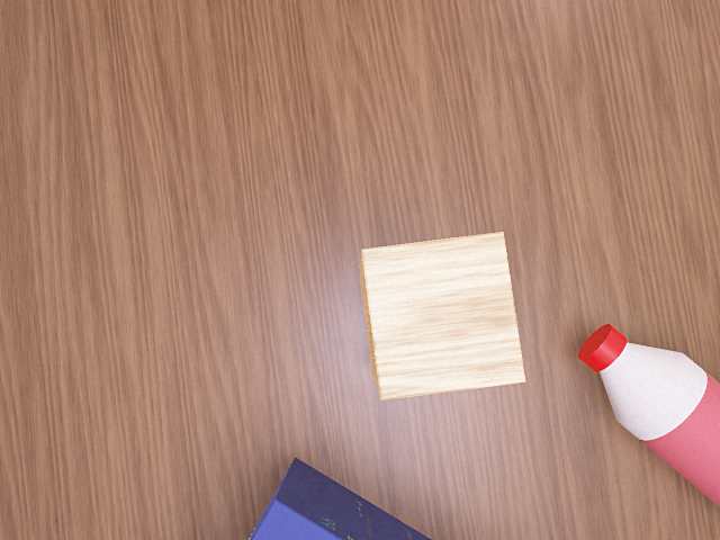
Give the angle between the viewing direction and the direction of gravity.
about 5°

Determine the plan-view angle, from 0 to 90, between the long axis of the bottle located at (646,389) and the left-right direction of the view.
about 40°

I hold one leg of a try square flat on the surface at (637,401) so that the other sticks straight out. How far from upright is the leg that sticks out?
about 49°

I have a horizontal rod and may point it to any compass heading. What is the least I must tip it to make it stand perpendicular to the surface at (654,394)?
about 56°

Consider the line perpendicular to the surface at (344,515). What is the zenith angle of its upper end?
about 90°

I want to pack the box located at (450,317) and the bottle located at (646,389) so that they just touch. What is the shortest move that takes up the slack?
about 8cm

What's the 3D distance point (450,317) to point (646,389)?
about 19cm

